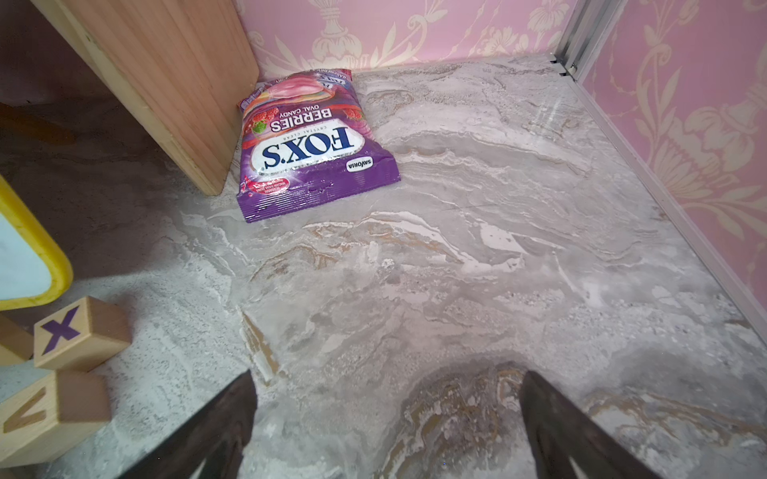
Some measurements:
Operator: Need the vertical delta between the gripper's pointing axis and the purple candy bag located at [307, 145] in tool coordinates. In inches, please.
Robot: up 2
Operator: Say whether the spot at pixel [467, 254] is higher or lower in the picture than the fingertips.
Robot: higher
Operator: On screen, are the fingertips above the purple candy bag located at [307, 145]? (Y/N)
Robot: N
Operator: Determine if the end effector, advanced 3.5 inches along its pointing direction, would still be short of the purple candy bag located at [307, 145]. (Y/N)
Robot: Y
